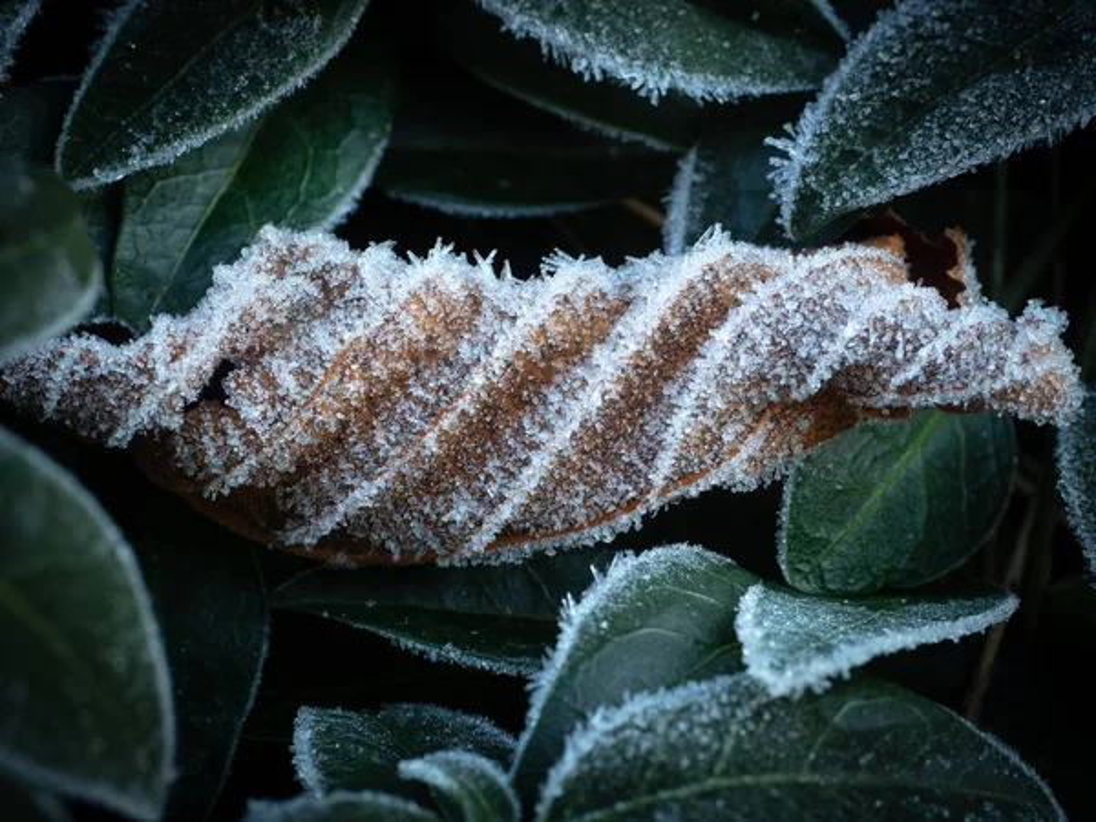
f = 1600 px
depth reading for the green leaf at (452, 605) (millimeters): 133
